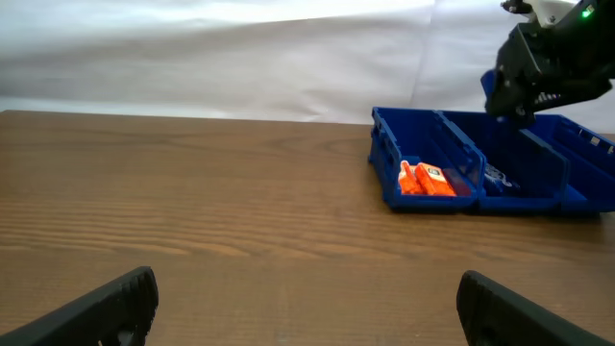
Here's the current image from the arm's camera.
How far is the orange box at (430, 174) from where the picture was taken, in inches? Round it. 15 inches
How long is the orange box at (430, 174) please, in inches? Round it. 2 inches
